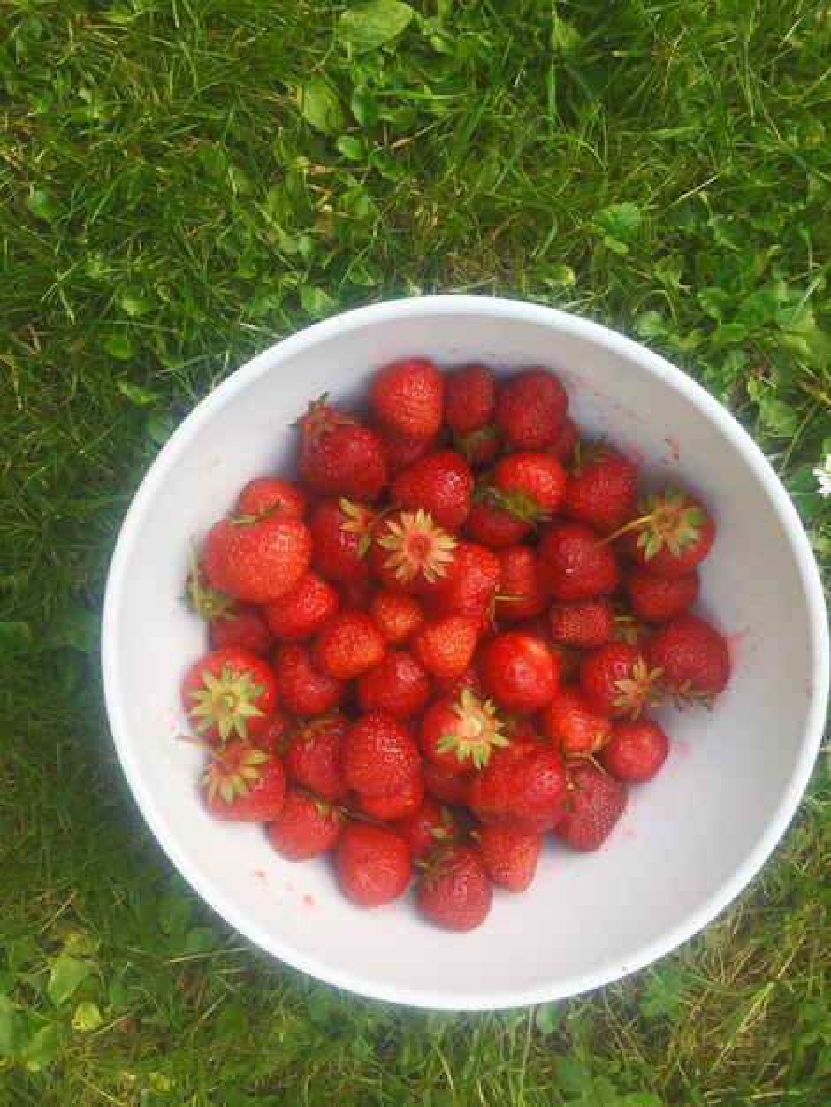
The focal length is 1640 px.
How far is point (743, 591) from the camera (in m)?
0.56
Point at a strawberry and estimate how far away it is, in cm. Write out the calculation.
Position in the image: (257, 556)
Edge pixels: (202, 563), (310, 549)
Size in the image = sqrt((310 - 202)^2 + (563 - 549)^2) = 109 px
Physical size: about 3.6 cm
Distance = focal length * physical size / size in the image = 1640 * 3.6 / 109 = 54.2 cm
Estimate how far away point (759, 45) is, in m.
0.64
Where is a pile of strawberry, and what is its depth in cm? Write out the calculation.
Position in the image: (442, 641)
Edge pixels: (283, 853), (591, 444)
Size in the image = sqrt((591 - 283)^2 + (853 - 444)^2) = 512 px
Physical size: about 17.6 cm
Distance = focal length * physical size / size in the image = 1640 * 17.6 / 512 = 56.4 cm
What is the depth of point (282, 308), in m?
0.63
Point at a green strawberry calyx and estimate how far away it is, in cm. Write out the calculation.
Position in the image: (225, 702)
Edge pixels: (191, 718), (264, 685)
Size in the image = sqrt((264 - 191)^2 + (718 - 685)^2) = 80 px
Physical size: about 2.7 cm
Distance = focal length * physical size / size in the image = 1640 * 2.7 / 80 = 55.4 cm
